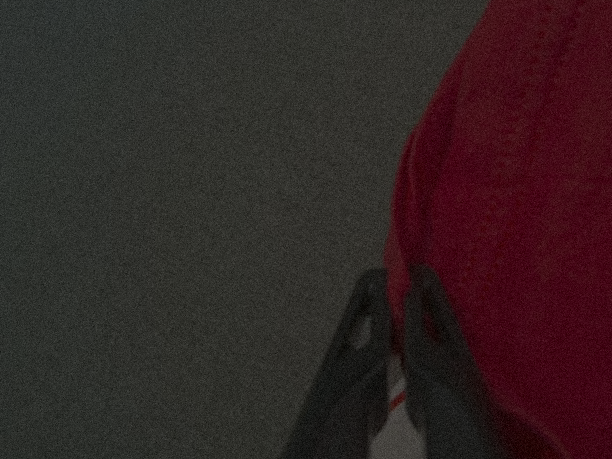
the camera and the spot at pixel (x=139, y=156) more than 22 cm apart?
Yes.

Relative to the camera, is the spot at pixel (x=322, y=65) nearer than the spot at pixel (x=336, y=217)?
No.

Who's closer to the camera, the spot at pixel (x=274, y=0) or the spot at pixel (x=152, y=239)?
The spot at pixel (x=152, y=239) is closer to the camera.

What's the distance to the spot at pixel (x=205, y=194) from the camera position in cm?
27.3 cm or so.

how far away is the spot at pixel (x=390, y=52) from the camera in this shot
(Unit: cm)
The camera is 24.9 cm from the spot at pixel (x=390, y=52).

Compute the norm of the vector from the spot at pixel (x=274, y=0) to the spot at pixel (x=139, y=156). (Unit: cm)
I'd say 13.3 cm.

